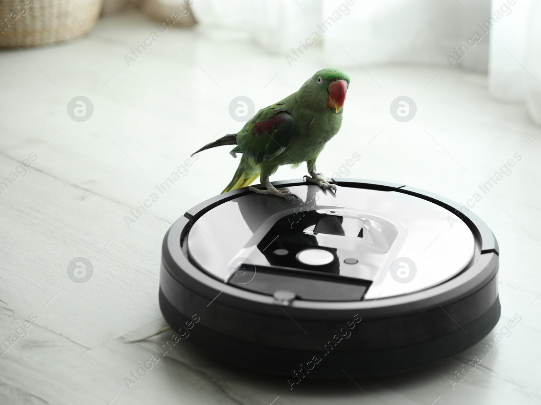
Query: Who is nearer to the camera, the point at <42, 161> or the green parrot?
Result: The green parrot.
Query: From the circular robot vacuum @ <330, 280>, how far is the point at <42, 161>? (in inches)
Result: 25.3in.
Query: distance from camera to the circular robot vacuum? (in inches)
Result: 38.5in.
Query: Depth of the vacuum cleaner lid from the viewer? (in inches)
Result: 41.1in.
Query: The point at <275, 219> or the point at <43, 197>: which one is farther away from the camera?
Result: The point at <43, 197>.
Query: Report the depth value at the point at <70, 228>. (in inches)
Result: 49.1in.
